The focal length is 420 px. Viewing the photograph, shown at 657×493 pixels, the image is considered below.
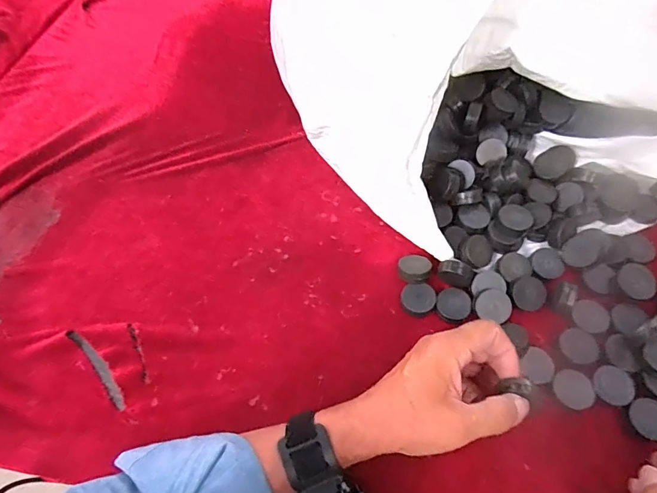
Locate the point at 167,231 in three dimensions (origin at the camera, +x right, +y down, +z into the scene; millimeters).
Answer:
(-176, -16, 456)

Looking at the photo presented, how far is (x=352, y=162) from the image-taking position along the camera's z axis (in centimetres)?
44.3

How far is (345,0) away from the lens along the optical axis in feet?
1.778

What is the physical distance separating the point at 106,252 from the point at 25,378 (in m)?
0.142

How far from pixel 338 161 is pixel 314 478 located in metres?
0.298

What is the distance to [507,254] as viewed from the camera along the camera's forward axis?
41.7 cm

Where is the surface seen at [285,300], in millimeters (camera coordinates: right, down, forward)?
(-43, 53, 412)

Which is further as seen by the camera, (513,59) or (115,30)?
(115,30)

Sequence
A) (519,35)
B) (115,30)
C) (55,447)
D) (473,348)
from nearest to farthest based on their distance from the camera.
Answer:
(473,348) < (55,447) < (519,35) < (115,30)

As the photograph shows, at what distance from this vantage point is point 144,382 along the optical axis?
1.235 feet

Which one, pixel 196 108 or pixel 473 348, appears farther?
pixel 196 108

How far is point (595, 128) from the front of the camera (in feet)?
1.490

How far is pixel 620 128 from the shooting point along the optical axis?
0.450m

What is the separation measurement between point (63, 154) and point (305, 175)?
0.311 metres

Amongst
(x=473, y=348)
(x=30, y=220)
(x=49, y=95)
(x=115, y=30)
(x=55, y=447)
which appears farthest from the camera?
(x=115, y=30)

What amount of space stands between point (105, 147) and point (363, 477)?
48.4cm

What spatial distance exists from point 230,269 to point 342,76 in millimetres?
250

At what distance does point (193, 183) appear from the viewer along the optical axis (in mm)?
498

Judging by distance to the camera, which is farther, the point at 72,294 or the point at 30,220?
the point at 30,220

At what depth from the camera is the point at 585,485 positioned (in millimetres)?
319

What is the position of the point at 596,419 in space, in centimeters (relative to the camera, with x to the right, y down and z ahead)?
(22.0, 14.2, 34.0)

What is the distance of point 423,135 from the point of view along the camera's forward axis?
377 mm

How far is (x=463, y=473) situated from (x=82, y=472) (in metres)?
0.307
